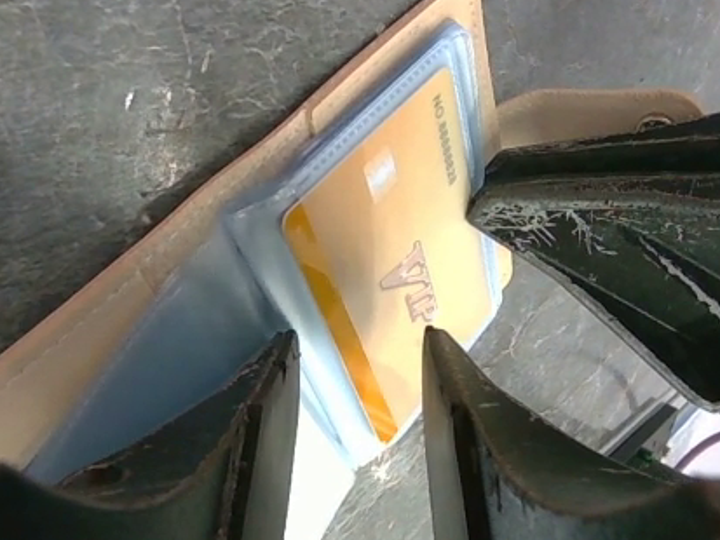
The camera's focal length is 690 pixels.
Along the camera's viewing axis, the surface at 91,443 is 4.8 inches out.
Along the camera's viewing axis, the surface at 107,316 is 4.6 inches out.
Along the camera's viewing axis, the surface at 307,452 is 6.5 inches out.
Along the camera's viewing axis, the surface at 227,40 is 4.5 inches out.
Along the camera's viewing axis, the surface at 225,392 is 4.2 inches out.
